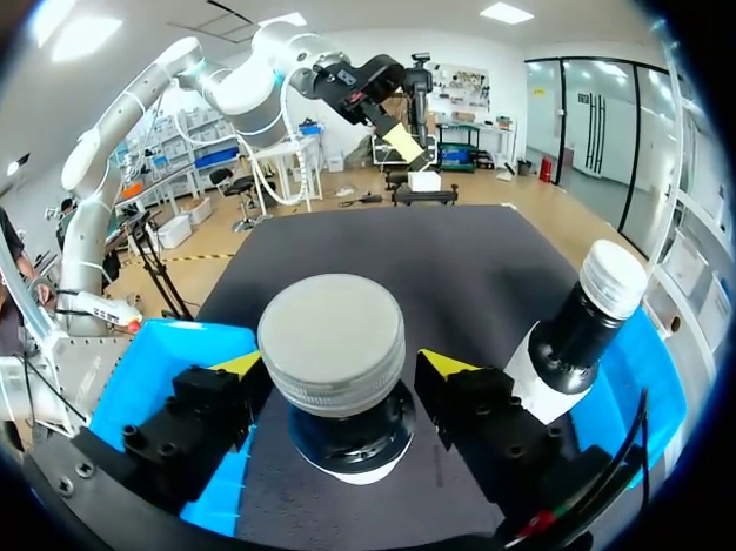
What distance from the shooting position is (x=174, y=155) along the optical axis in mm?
3093

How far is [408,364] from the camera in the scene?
26.3cm

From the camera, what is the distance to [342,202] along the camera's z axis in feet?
8.55

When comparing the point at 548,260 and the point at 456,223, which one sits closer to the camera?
the point at 548,260

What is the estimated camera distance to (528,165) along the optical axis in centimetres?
325.7

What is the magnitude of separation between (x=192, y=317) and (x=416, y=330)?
1.46 metres

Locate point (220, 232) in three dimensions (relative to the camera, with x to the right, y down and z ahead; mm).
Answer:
(-1538, -448, 2249)

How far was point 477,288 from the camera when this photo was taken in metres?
0.35

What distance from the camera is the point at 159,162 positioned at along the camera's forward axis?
1953mm

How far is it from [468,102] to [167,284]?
470.5cm

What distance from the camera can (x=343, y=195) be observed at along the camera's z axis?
9.152 ft

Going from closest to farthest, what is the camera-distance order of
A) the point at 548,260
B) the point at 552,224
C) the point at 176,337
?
the point at 176,337 < the point at 548,260 < the point at 552,224

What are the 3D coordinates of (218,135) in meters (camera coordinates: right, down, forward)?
(-2.409, -2.269, 3.025)

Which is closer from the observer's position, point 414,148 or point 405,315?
point 414,148

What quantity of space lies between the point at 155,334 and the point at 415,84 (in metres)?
2.48

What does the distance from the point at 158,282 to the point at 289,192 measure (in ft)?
6.62

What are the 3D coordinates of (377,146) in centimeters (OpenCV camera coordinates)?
(16.1, -183.6, 320.3)

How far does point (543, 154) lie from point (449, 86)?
6.716 ft

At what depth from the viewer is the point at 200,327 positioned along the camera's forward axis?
21.5cm

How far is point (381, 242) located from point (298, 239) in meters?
0.17

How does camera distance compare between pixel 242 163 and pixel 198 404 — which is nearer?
pixel 198 404

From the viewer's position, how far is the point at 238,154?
3258 mm

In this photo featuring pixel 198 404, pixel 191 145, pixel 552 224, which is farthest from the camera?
pixel 191 145
